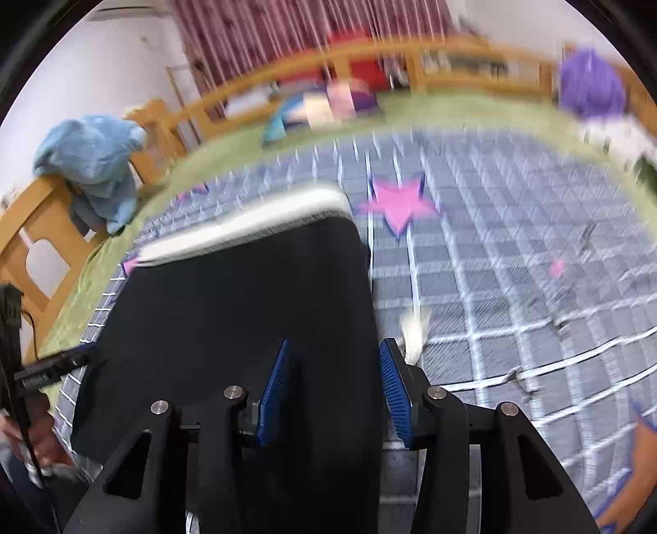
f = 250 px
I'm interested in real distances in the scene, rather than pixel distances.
<question>How far from the spot at pixel column 415, row 208 is the spot at pixel column 315, row 349?</question>
<answer>22.7 cm</answer>
<question>Need the farther of the spot at pixel column 495, row 235 and the spot at pixel column 264, row 117 from the camera.</question>
<answer>the spot at pixel column 264, row 117</answer>
<question>Pick the nearer of the spot at pixel column 315, row 349 and the spot at pixel column 415, row 208.</question>
<answer>the spot at pixel column 315, row 349</answer>
<question>Nearer to camera: the spot at pixel column 507, row 284, or the spot at pixel column 364, row 102?</question>
<answer>the spot at pixel column 507, row 284</answer>
